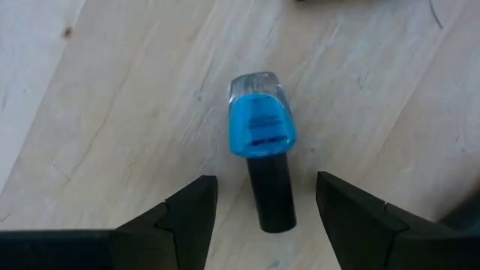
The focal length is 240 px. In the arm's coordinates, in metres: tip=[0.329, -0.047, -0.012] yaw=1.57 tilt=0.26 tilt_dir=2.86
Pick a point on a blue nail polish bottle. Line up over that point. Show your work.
Blue nail polish bottle: at (261, 135)
Spot straight below the gripper: (264, 179)
Offset right in the picture ~ -0.005 m
Offset up in the picture ~ 0.022 m
Picture right, in the arm's axes = (cos(yaw), sin(yaw)) = (cos(1.57), sin(1.57)) = (0.001, 1.000)
Picture up, in the arm's axes = (-sin(yaw), cos(yaw)) = (-1.000, 0.001)
Move = offset right * picture right + offset up * picture up = -0.005 * (0.001, 1.000) + 0.022 * (-1.000, 0.001) = (-0.022, -0.005) m
Goal = tip + move = (0.329, -0.047) + (-0.022, -0.005) = (0.307, -0.052) m
Distance to move = sqrt((-0.022)**2 + (-0.005)**2) = 0.023 m
Lined up to begin with (within 0.02 m)? 0.023 >= 0.02, so no
